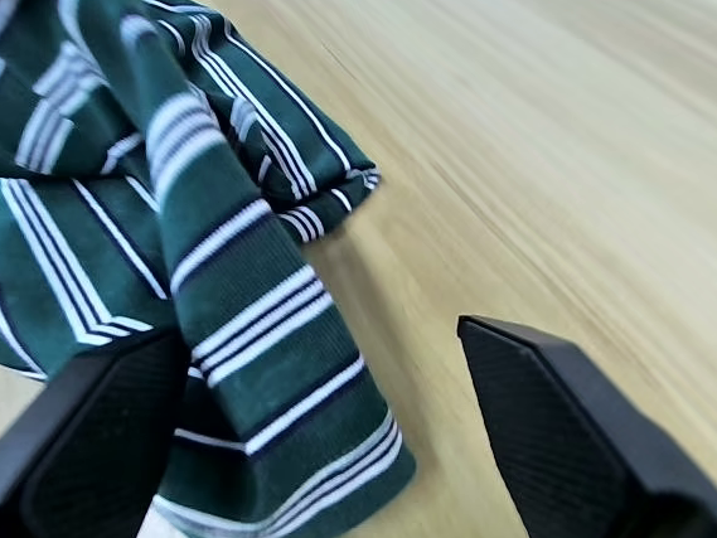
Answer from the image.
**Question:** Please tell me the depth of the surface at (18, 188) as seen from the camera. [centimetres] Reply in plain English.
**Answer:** Maybe 13.1 centimeters.

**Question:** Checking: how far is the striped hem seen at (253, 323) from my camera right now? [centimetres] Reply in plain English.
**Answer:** Estimated at 9.0 centimeters.

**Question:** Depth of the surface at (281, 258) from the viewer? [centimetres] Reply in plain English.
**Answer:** I'd say 9.4 centimeters.

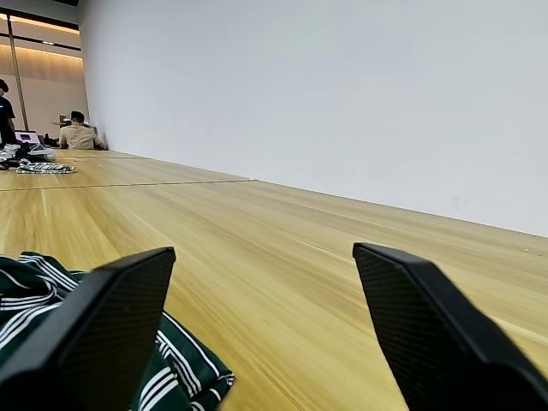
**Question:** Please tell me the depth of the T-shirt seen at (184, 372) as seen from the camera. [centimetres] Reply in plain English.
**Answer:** Maybe 17.0 centimeters.

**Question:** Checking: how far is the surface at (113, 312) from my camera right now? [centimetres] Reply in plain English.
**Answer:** Estimated at 6.4 centimeters.

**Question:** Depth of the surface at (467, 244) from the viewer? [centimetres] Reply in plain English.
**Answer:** I'd say 43.0 centimeters.

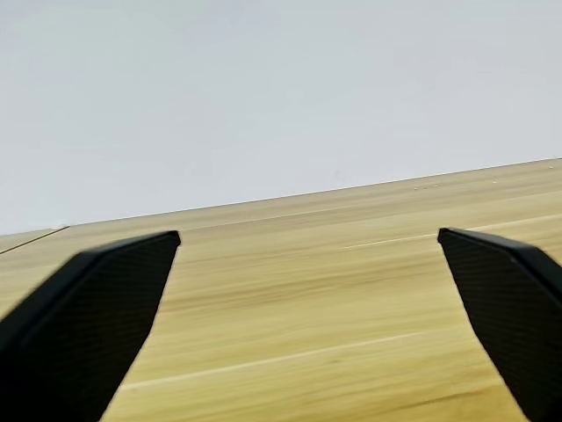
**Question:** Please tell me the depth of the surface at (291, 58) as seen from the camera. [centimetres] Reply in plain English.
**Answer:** Maybe 54.1 centimeters.

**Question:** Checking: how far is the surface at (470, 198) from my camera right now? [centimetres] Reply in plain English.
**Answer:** Estimated at 52.2 centimeters.

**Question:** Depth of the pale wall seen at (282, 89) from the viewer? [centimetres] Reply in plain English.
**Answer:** I'd say 55.7 centimeters.

